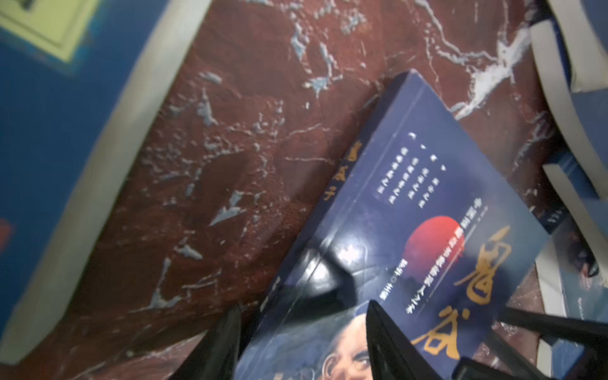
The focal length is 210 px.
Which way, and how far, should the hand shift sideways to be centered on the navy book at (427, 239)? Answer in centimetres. The left/right gap between the gripper fingers and the navy book at (427, 239) measures 6.2 cm to the right.
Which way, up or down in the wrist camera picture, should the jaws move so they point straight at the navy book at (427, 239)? In the camera picture, the jaws need to travel toward the navy book at (427, 239) by going up.
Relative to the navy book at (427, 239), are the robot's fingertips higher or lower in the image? The robot's fingertips are lower in the image.
